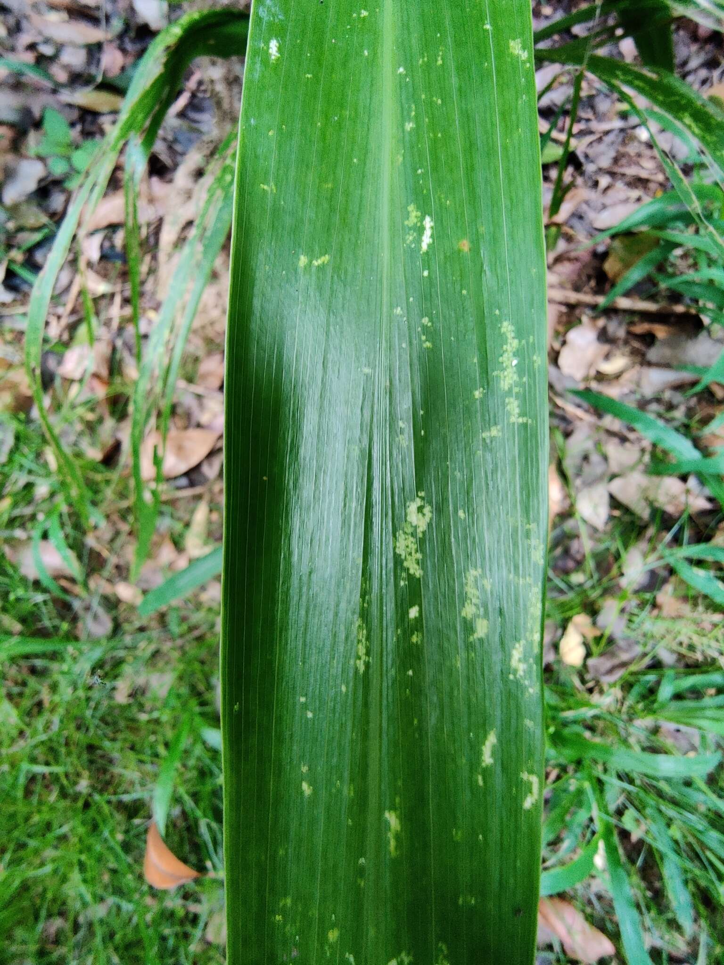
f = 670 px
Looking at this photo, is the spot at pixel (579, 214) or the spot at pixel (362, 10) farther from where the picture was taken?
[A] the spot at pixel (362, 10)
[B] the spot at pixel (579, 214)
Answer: [B] the spot at pixel (579, 214)
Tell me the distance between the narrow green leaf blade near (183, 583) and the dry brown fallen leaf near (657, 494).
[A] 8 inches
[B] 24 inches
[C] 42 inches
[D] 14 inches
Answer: [D] 14 inches
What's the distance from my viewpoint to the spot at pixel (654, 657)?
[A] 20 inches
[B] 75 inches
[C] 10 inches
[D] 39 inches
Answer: [A] 20 inches
